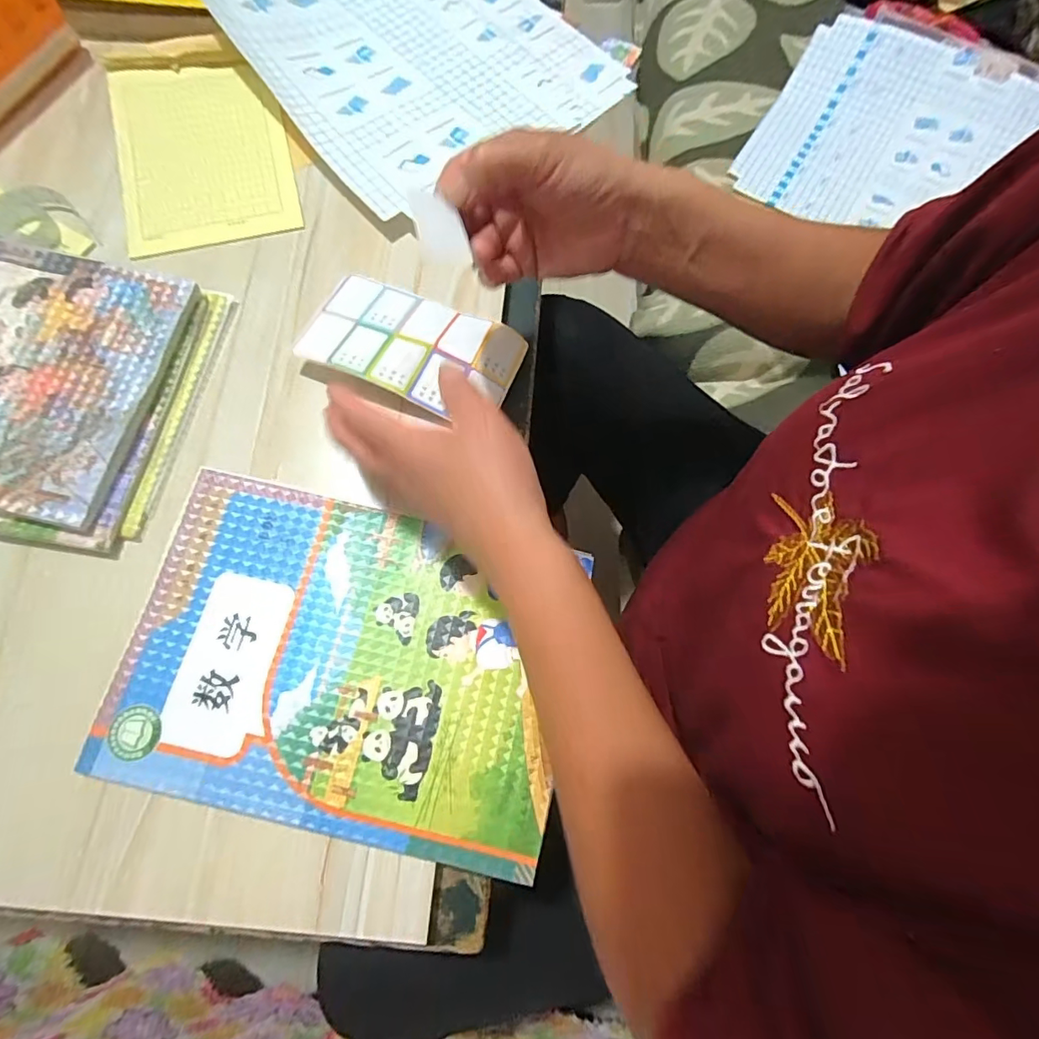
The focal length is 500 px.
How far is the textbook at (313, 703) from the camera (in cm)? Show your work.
Edge pixels: (104, 696), (550, 806)
Real size ≈ 27.0 cm
Size in pixels = √((550 − 104)² + (806 − 696)²) = 459 px
Distance = focal length × real size / size in pixels = 500 × 27.0 / 459 = 29.4 cm
